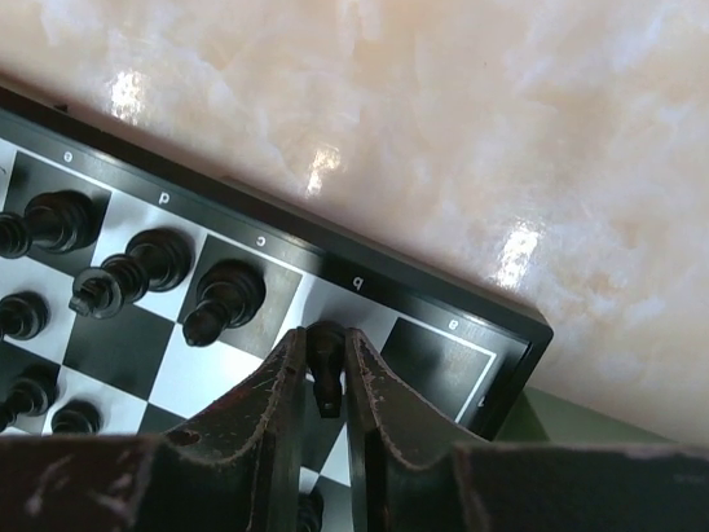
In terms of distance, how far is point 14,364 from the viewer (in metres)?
0.167

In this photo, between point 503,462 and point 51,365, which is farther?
point 51,365

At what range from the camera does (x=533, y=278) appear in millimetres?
167

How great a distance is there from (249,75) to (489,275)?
0.327ft

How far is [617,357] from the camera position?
17.2cm

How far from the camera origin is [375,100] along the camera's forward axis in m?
0.156

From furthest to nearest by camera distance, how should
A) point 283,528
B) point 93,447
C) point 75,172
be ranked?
point 75,172
point 283,528
point 93,447

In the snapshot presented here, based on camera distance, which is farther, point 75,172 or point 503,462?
point 75,172

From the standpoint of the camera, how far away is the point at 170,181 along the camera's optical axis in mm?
148

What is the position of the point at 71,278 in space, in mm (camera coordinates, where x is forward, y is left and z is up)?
(158, 90, -4)

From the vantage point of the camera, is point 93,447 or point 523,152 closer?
point 93,447

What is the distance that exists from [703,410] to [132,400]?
19.5 cm

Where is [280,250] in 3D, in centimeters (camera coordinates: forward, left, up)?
(15.2, 2.2, 0.5)

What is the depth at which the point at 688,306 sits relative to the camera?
167mm

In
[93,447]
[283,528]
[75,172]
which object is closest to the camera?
[93,447]

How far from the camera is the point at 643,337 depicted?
170 millimetres

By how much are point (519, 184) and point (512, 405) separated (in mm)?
70

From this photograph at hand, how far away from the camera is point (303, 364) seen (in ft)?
0.391

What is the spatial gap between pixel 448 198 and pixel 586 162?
43 mm

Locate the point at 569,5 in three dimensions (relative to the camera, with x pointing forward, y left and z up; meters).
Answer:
(0.147, -0.062, 0.075)

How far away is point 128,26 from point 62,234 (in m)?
0.068

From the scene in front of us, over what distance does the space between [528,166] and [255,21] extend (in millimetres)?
95

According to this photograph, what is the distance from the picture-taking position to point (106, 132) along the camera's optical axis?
16.3cm
